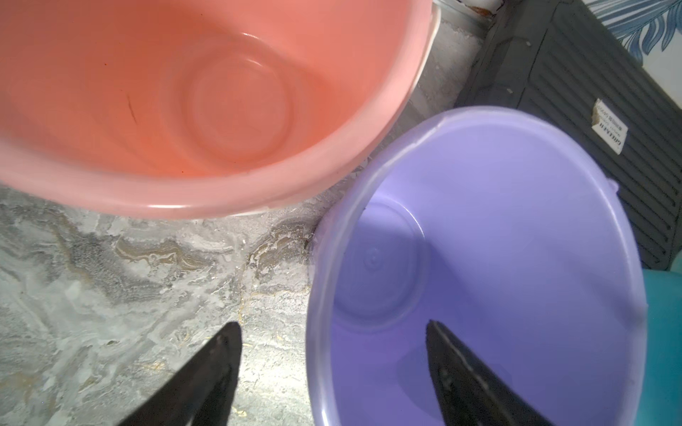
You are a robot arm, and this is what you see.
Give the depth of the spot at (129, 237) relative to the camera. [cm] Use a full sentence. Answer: The distance between the lens and the spot at (129, 237) is 22.3 cm.
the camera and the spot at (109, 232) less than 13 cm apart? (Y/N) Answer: N.
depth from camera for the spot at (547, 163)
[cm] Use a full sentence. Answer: Along the camera's viewing axis, the spot at (547, 163) is 14.0 cm out.
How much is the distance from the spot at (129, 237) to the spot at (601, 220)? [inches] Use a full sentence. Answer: A string stretched from the spot at (129, 237) to the spot at (601, 220) would measure 14.4 in.
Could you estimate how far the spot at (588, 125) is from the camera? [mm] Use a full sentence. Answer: Measured from the camera, the spot at (588, 125) is 283 mm away.
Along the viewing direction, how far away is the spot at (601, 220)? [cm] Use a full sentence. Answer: Measured from the camera, the spot at (601, 220) is 14.6 cm away.
